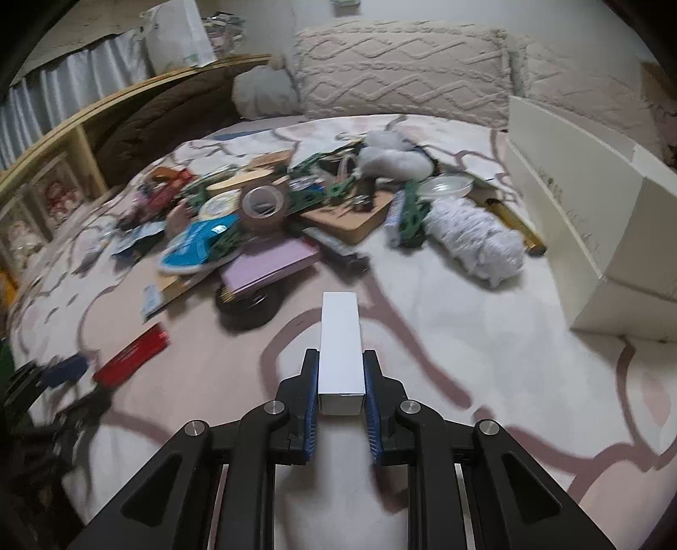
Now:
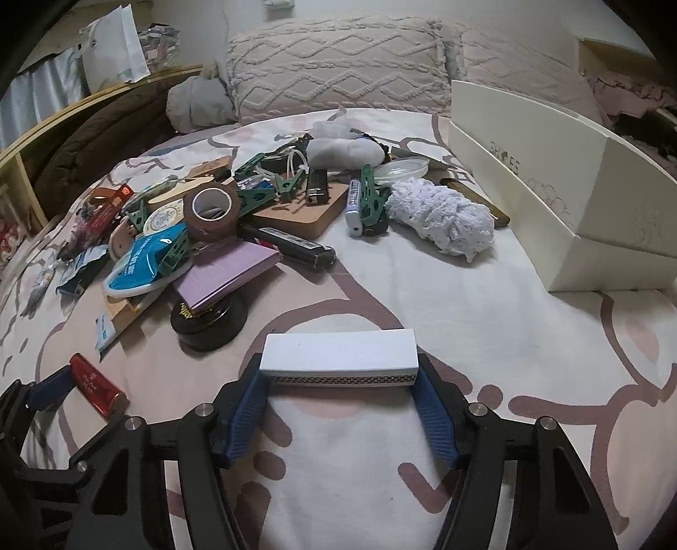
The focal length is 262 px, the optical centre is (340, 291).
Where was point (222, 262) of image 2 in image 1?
[266, 255]
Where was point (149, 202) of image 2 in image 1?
[208, 188]
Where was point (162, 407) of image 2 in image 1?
[191, 372]
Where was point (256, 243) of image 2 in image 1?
[299, 242]
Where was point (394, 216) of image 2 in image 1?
[430, 233]
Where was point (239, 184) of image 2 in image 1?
[293, 183]
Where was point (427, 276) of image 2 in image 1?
[450, 296]
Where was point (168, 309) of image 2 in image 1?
[212, 289]
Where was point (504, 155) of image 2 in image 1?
[550, 181]
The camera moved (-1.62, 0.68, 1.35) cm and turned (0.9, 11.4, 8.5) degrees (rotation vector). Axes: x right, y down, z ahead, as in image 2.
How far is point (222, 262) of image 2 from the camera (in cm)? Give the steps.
Match in image 1: (266, 255)
Lens distortion: too large to triangulate
Depth ≈ 16.2 cm
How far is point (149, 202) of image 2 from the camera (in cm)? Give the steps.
Match in image 1: (208, 188)
Lens distortion: too large to triangulate
Depth ≈ 23.4 cm
